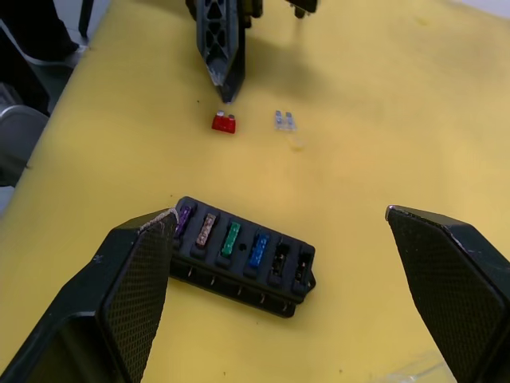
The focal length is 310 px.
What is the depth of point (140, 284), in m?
0.071
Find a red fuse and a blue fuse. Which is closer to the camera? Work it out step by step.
Red fuse: at (224, 124), depth ≈ 23.6 cm
Blue fuse: at (257, 251), depth ≈ 18.5 cm
Comparison: 18.5 < 23.6
Closer to the camera: blue fuse
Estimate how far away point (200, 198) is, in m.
0.215
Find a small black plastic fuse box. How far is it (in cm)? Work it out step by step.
Position in the image: (229, 255)
Opposite edges: (226, 296), (254, 224)
Span in pixels = sqrt((254 - 226)^2 + (296 - 224)^2) = 77 px
Real span ≈ 4.7 cm
Distance from the camera = focal length * real span / span in pixels = 310 * 4.7 / 77 = 18.9 cm
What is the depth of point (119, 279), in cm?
6.1
